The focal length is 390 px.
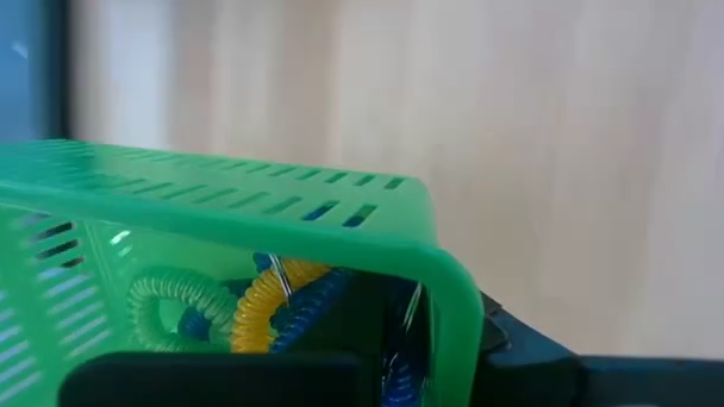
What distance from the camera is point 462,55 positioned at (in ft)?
0.726

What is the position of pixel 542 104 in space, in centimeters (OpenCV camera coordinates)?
(9.9, -5.4, 21.0)

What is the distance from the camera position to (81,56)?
31.8 cm

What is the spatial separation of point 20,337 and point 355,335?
0.634ft

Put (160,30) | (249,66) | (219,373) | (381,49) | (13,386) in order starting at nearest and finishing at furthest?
1. (219,373)
2. (13,386)
3. (381,49)
4. (249,66)
5. (160,30)

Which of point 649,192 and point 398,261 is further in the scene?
point 649,192

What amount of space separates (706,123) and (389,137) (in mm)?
161

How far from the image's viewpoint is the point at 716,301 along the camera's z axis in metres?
0.192

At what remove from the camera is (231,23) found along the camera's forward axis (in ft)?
0.883

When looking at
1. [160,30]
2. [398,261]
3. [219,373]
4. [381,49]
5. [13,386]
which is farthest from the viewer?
[160,30]

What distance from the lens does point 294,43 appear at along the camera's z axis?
255 mm

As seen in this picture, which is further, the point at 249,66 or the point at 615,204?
the point at 249,66

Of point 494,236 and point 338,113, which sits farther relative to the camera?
point 338,113

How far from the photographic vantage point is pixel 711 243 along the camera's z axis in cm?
19.0

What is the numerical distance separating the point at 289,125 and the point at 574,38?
17.5 centimetres

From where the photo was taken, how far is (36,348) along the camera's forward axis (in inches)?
6.99

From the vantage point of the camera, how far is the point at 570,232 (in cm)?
21.1

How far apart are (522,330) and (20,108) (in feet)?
1.395

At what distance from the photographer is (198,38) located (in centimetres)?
27.9

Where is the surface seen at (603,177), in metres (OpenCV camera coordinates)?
(0.129, -0.014, 0.204)

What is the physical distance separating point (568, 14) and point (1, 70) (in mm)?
439

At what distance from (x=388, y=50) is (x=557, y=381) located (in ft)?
0.740

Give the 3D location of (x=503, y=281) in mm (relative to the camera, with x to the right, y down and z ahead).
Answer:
(83, 46, 225)
